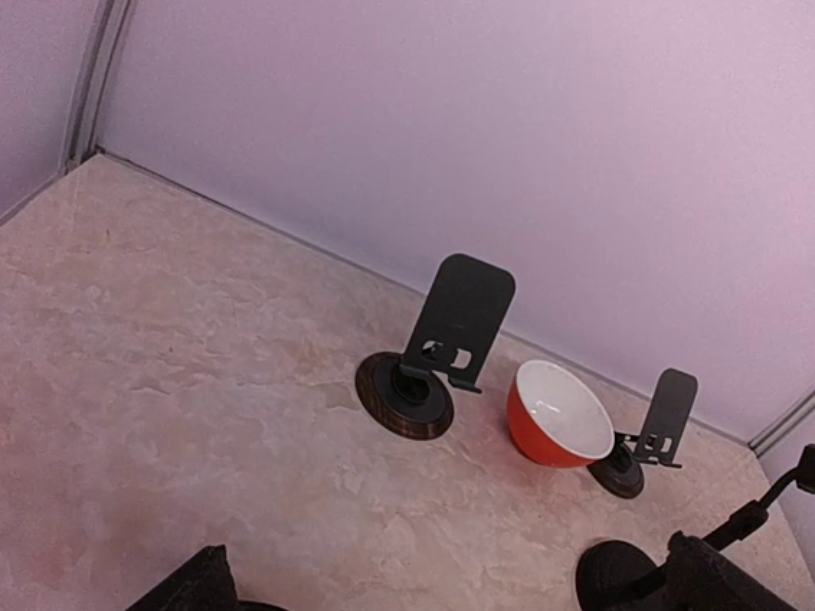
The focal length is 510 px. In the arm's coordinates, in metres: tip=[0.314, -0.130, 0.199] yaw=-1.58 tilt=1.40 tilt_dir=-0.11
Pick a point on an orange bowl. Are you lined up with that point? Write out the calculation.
Orange bowl: at (581, 431)
Where the gripper would land if it went straight down: below the picture
Error right in the picture ≈ 0.253 m
Error up in the picture ≈ 0.274 m
Picture right, in the arm's axes = (cos(yaw), sin(yaw)) = (cos(-1.58), sin(-1.58)) = (-0.009, -1.000)
Picture up, in the arm's axes = (-sin(yaw), cos(yaw)) = (1.000, -0.009)
Move = error right * picture right + error up * picture up = 0.253 * (-0.009, -1.000) + 0.274 * (1.000, -0.009) = (0.272, -0.255) m
Goal = tip + move = (0.314, -0.130) + (0.272, -0.255) = (0.586, -0.385) m
Length of the move = sqrt(0.272^2 + (-0.255)^2) = 0.373 m
Lined up (within 0.02 m)? 0.373 >= 0.02, so no
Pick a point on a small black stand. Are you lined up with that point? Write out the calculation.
Small black stand: at (402, 392)
Where the gripper would land if it went straight down: below the picture
Error right in the picture ≈ 0.070 m
Error up in the picture ≈ 0.256 m
Picture right, in the arm's axes = (cos(yaw), sin(yaw)) = (cos(-1.58), sin(-1.58)) = (-0.009, -1.000)
Picture up, in the arm's axes = (-sin(yaw), cos(yaw)) = (1.000, -0.009)
Move = error right * picture right + error up * picture up = 0.070 * (-0.009, -1.000) + 0.256 * (1.000, -0.009) = (0.255, -0.072) m
Goal = tip + move = (0.314, -0.130) + (0.255, -0.072) = (0.569, -0.202) m
Length of the move = sqrt(0.255^2 + (-0.072)^2) = 0.265 m
Lined up (within 0.02 m)? 0.265 >= 0.02, so no
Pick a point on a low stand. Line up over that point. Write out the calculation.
Low stand: at (619, 582)
Where the gripper would land if it went straight down: below the picture
Error right in the picture ≈ 0.276 m
Error up in the picture ≈ 0.121 m
Picture right, in the arm's axes = (cos(yaw), sin(yaw)) = (cos(-1.58), sin(-1.58)) = (-0.009, -1.000)
Picture up, in the arm's axes = (-sin(yaw), cos(yaw)) = (1.000, -0.009)
Move = error right * picture right + error up * picture up = 0.276 * (-0.009, -1.000) + 0.121 * (1.000, -0.009) = (0.119, -0.277) m
Goal = tip + move = (0.314, -0.130) + (0.119, -0.277) = (0.433, -0.407) m
Length of the move = sqrt(0.119^2 + (-0.277)^2) = 0.301 m
Lined up before moving (within 0.02 m)? 0.301 >= 0.02, so no
